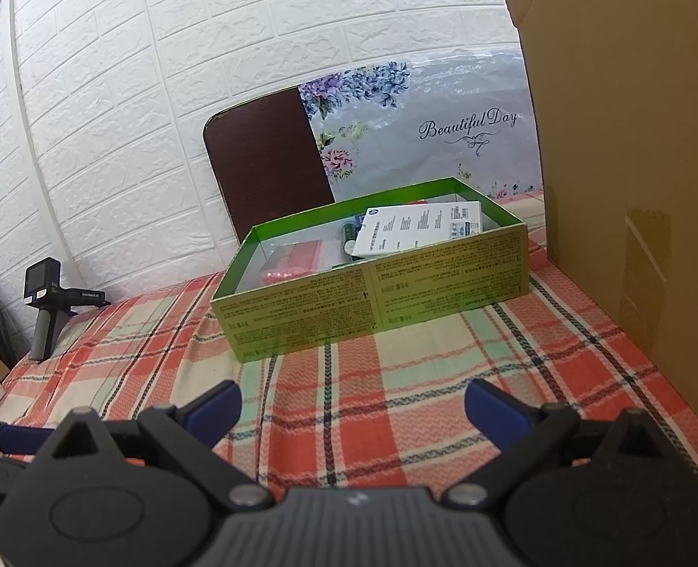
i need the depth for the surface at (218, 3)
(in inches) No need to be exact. 17in.
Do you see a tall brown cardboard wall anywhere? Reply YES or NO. YES.
